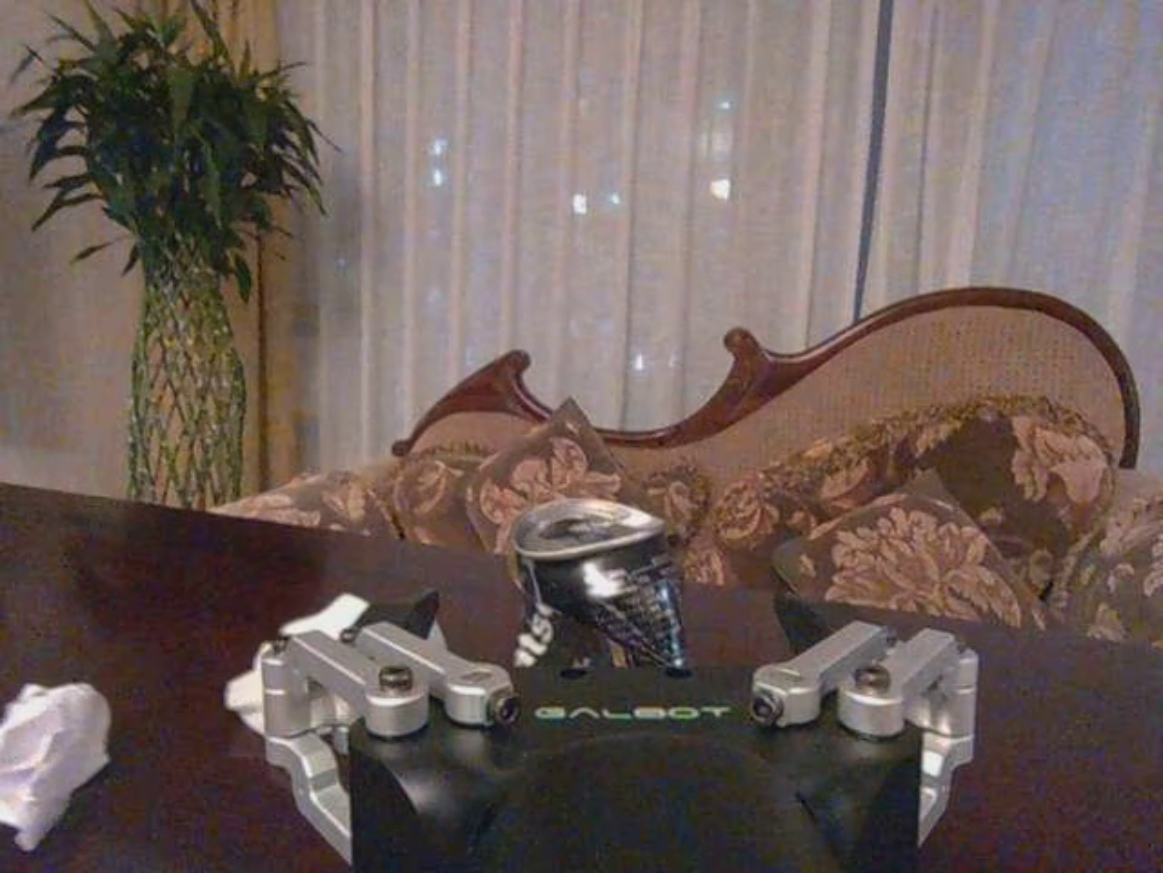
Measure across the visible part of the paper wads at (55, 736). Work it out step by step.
Actual size: about 4.8 cm
Edges: (55, 688), (55, 822)
Size in the image = 822 - 688 = 134 px
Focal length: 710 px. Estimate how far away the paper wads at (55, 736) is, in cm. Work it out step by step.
Depth = focal length * actual size / size in the image = 710 * 4.8 / 134 = 25.4 cm
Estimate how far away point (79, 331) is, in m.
2.552
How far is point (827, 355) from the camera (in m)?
1.646
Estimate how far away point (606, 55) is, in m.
2.276
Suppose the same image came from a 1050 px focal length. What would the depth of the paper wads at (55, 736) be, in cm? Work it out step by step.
Depth = focal length * actual size / size in the image = 1050 * 4.8 / 134 = 37.6 cm
